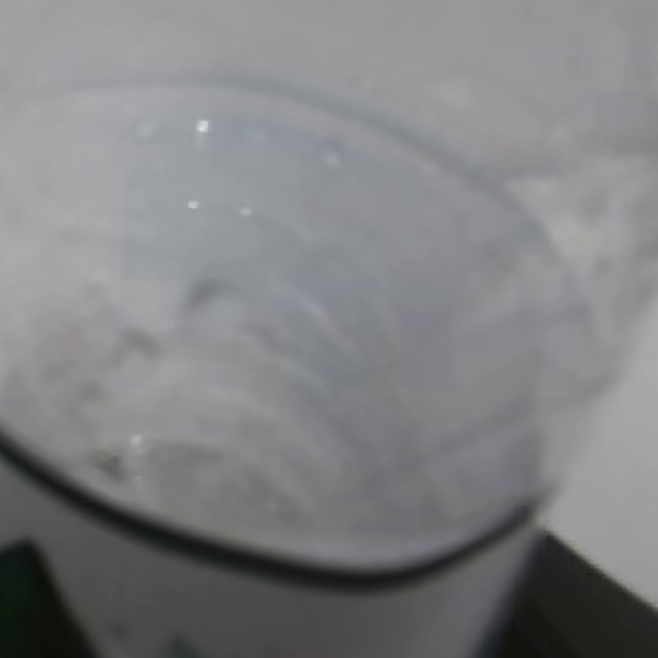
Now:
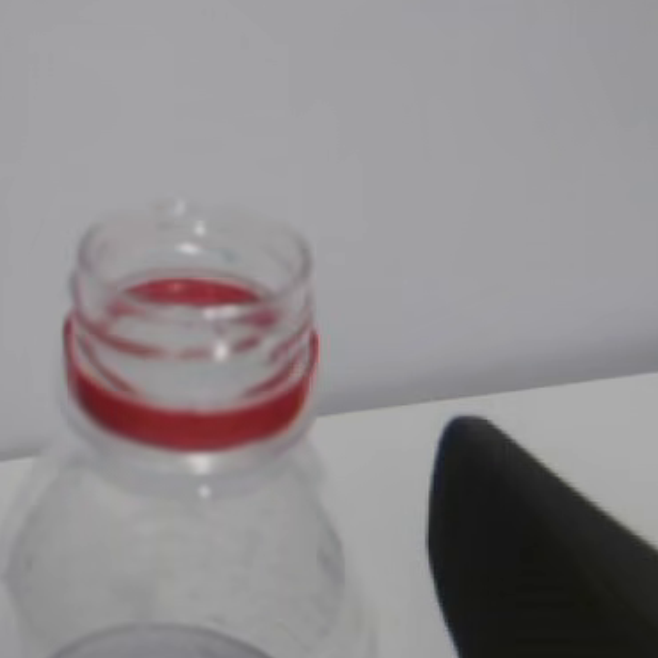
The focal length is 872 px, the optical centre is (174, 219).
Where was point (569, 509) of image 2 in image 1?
on the gripper
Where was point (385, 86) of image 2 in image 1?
out of view
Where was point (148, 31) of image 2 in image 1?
out of view
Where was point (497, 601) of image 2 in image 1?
on the gripper
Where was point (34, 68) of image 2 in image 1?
out of view
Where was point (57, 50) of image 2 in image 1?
out of view
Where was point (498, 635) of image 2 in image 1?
on the gripper
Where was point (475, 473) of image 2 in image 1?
on the gripper
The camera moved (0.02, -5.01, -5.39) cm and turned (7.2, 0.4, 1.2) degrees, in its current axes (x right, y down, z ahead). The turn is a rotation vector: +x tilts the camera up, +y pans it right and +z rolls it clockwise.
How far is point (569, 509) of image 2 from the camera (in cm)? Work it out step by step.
Match in image 1: it moves with the camera, so can't triangulate
Depth ≈ 8.9 cm
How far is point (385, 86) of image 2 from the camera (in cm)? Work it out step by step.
Match in image 1: out of view, so can't triangulate
Depth ≈ 38.1 cm
